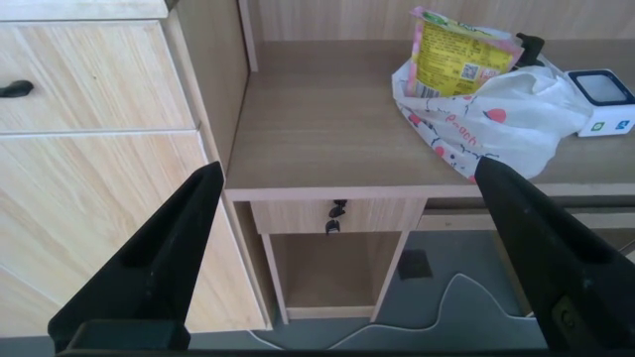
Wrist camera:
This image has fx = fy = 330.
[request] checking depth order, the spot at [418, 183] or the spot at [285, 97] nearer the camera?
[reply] The spot at [418, 183].
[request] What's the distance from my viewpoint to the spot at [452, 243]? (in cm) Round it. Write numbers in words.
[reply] One hundred fifteen centimetres.
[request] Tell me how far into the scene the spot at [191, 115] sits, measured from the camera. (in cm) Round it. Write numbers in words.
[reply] Thirty-seven centimetres.
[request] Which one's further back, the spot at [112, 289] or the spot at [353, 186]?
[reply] The spot at [353, 186].
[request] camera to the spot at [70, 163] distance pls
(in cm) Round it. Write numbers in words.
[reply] Forty-two centimetres.
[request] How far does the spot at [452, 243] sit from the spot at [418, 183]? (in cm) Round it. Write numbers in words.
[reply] Seventy-eight centimetres.
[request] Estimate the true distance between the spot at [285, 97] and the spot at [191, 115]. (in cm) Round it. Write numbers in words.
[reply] Twenty-six centimetres.
